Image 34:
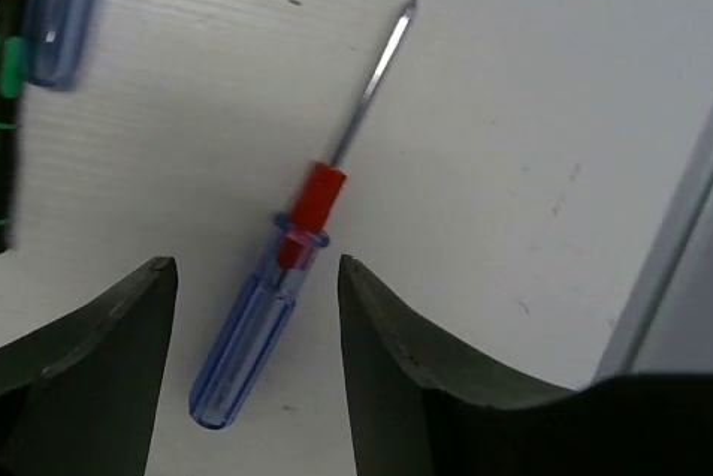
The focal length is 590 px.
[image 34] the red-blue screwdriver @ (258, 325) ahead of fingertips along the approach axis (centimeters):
3.2
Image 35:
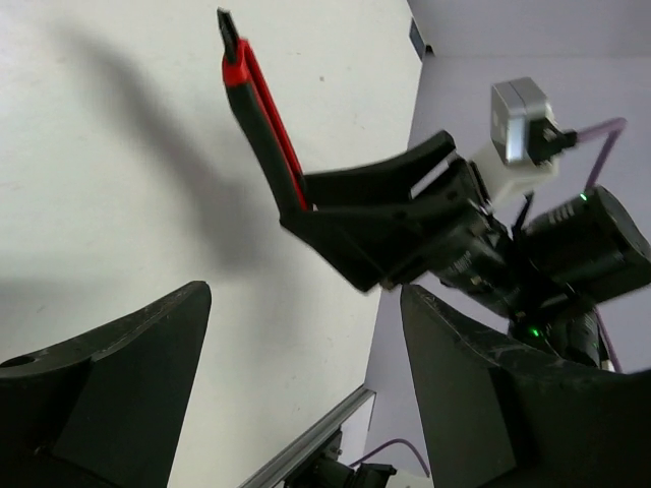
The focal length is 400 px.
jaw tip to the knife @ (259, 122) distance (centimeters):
12.4
